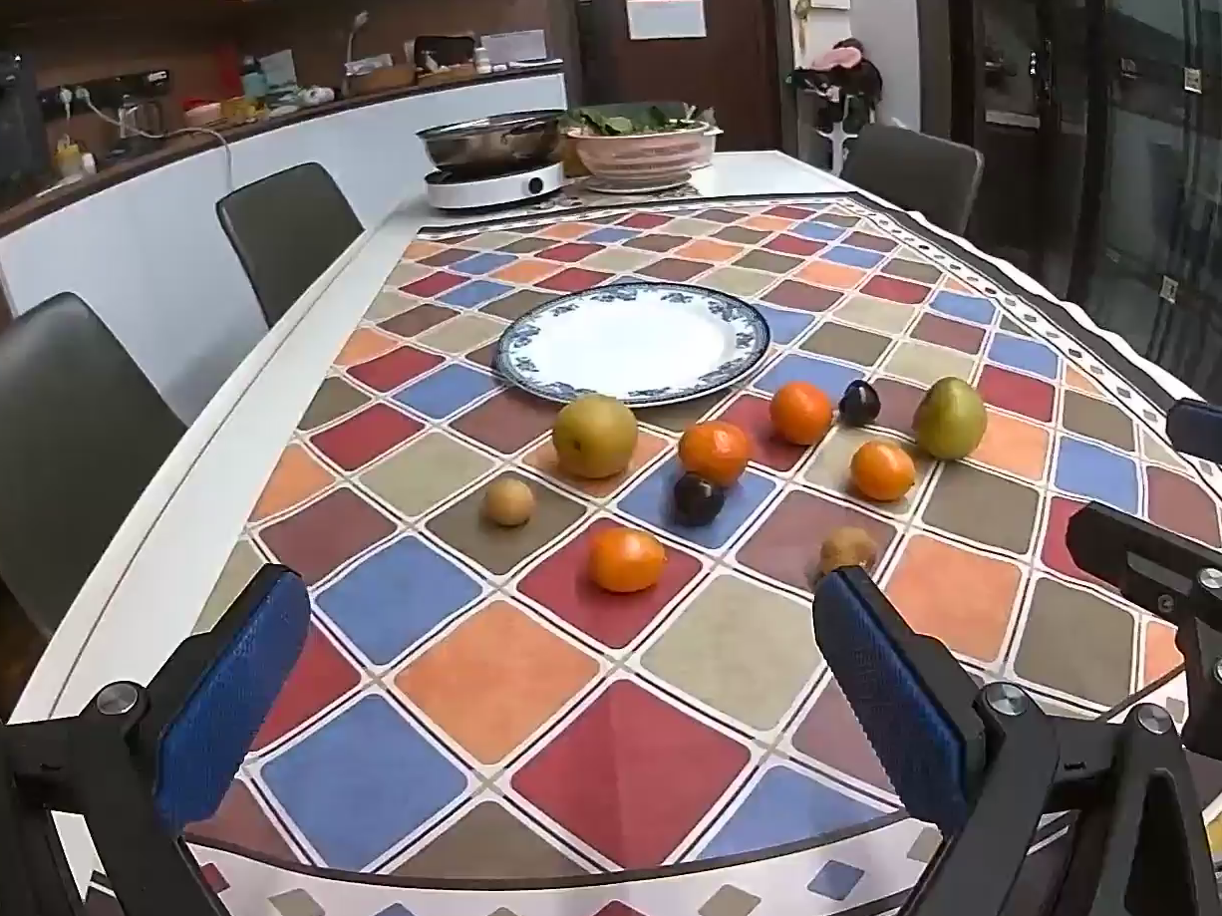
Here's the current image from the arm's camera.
Edge to edge, how wide is the orange near [626, 557] in mm?
=> 34 mm
For this image, determine the depth of the green pear near [953, 418]. (in mm)
=> 302 mm
Please report the distance between the lens and the orange near [626, 557]. (in mm)
=> 270 mm
Estimate depth: the steel pot. (in mm)
=> 933 mm
